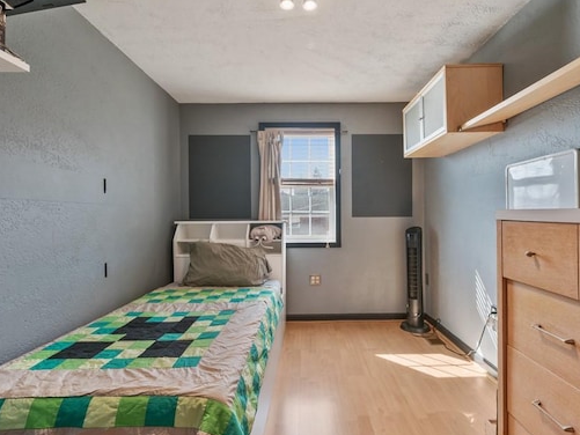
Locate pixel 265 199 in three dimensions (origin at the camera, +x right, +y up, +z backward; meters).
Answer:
(-0.26, 0.20, -3.62)

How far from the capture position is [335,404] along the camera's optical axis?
205 cm

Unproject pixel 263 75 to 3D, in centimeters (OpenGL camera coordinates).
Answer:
(-23, 130, -295)

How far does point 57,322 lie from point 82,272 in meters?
0.32

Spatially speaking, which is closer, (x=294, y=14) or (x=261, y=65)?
(x=294, y=14)

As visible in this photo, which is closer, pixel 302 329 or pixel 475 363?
pixel 475 363

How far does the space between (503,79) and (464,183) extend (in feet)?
2.84

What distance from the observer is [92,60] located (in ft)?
7.37

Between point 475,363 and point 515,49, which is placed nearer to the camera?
point 515,49

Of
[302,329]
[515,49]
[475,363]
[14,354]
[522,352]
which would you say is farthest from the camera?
[302,329]

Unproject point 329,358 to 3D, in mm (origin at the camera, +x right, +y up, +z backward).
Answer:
(344, -1198, -2719)

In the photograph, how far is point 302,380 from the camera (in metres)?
2.38

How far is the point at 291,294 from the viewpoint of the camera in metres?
3.70

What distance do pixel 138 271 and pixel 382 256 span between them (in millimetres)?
2490

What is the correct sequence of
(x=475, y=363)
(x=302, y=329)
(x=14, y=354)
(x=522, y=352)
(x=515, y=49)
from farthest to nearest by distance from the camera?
(x=302, y=329) → (x=475, y=363) → (x=515, y=49) → (x=14, y=354) → (x=522, y=352)

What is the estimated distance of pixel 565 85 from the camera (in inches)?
55.7

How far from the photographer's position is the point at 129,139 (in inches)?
106

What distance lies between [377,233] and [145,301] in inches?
95.9

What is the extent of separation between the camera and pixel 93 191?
7.37ft

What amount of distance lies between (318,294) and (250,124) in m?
2.11

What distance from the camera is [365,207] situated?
365 centimetres

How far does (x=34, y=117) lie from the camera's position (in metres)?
1.78

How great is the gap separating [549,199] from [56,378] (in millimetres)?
2432
